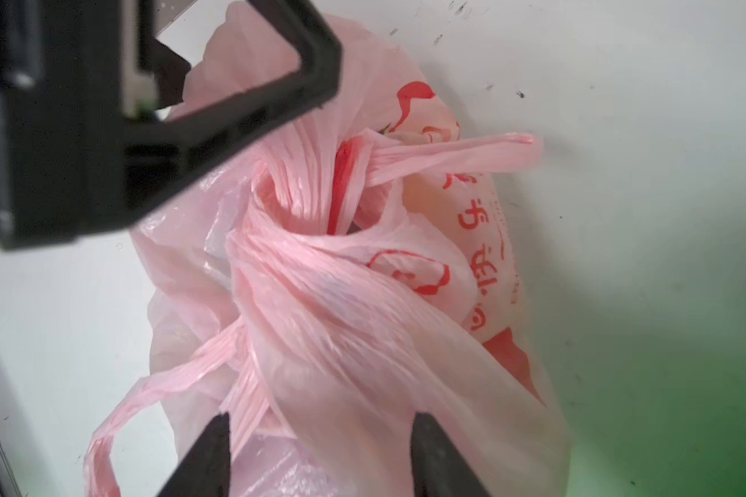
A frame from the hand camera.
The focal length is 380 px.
**Question:** how far left or right do the fingers have to go to be in line with the crinkly pale-pink plastic bag at [337, 306]
**Answer:** Lining my fingers up with the crinkly pale-pink plastic bag at [337, 306] takes a sideways move of 0.4 centimetres to the right.

**Question:** In the camera's picture, would you move the gripper up or down to point at the crinkly pale-pink plastic bag at [337, 306]?
**Answer:** Seen from the hand camera, aiming at the crinkly pale-pink plastic bag at [337, 306] calls for a shift up.

**Question:** How far ahead of the fingertips, along the gripper's axis, is the crinkly pale-pink plastic bag at [337, 306]?
**Answer:** To be level with the crinkly pale-pink plastic bag at [337, 306], the gripper must still advance 3.3 centimetres.

